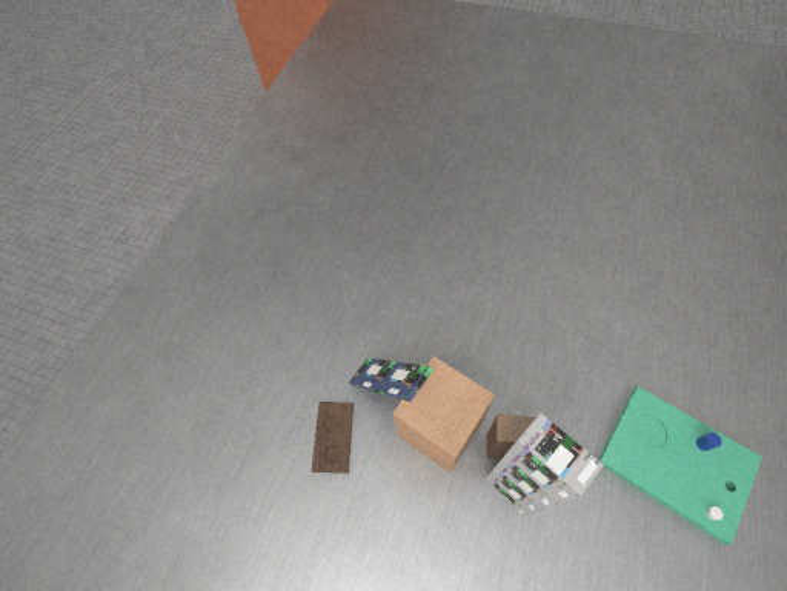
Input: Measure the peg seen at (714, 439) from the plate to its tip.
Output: Approximately 0.02m.
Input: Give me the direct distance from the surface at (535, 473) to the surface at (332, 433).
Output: Approximately 0.27m.
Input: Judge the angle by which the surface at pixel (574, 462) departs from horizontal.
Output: Approximately 0 deg.
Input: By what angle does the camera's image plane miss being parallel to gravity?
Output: Approximately 61 deg.
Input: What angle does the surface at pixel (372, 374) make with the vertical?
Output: Approximately 40 deg.
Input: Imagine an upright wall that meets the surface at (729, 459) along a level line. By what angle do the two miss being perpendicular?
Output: Approximately 0 deg.
